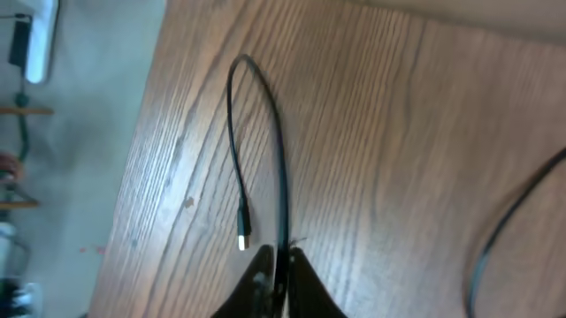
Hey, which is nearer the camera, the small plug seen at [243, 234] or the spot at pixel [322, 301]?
spot at pixel [322, 301]
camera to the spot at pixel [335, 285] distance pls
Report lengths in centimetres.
27.6
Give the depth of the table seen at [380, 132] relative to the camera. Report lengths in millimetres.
269
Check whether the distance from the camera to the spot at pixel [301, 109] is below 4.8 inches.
No
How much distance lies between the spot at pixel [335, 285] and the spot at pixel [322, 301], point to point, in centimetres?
23.8
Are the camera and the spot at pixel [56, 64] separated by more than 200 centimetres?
No
